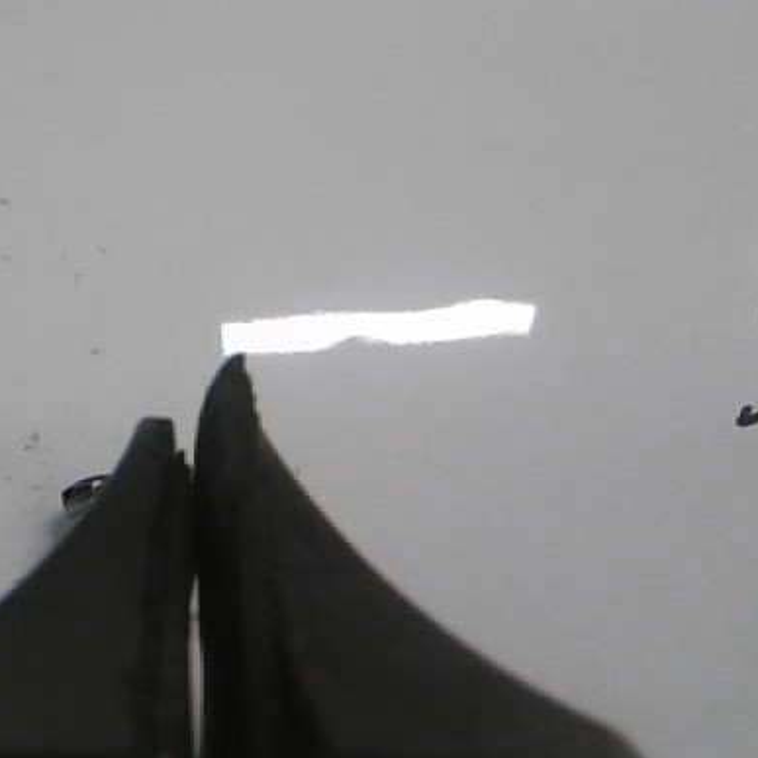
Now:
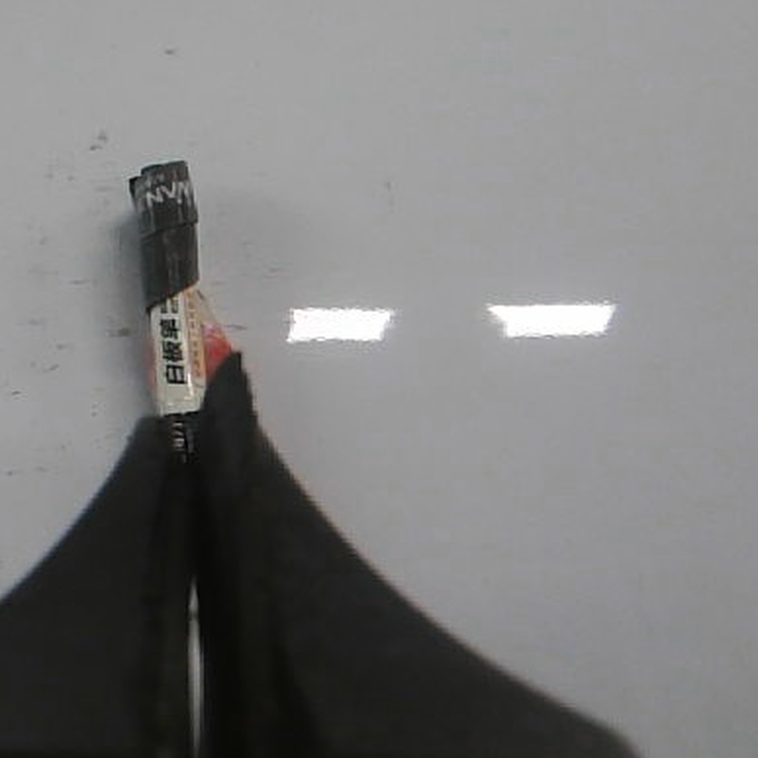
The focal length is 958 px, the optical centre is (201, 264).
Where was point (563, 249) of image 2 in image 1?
[455, 523]
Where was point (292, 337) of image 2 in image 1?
hidden
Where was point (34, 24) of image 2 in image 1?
out of view
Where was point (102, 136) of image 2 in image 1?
[35, 436]
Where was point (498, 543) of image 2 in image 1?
out of view
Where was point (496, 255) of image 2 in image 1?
[397, 532]
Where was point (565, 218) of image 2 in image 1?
[455, 494]
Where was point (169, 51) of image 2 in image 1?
[95, 352]
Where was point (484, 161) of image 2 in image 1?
[383, 444]
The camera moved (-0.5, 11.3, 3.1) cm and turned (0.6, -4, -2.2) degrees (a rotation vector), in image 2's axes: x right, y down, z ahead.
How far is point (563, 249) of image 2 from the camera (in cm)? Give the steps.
In image 1: (455, 523)
Lens distortion: small
Corrected for the turn = (455, 523) rotated by (-0.6, 4, 2.2) degrees = (518, 550)
Shift in y = 550 - 249 = 301 px
Pixels from centre = 550 - 264 = 286 px
Depth = (focal length * move down - pixels from centre * move ahead) / shift = (958 * 11.3 - 286 * 3.1) / 301 = (10825.4 - 886.6) / 301 = 9938.8 / 301 = 33.0 cm
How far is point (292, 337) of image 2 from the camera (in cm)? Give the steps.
In image 1: hidden, so can't triangulate
Estimated depth ≈ 33.0 cm
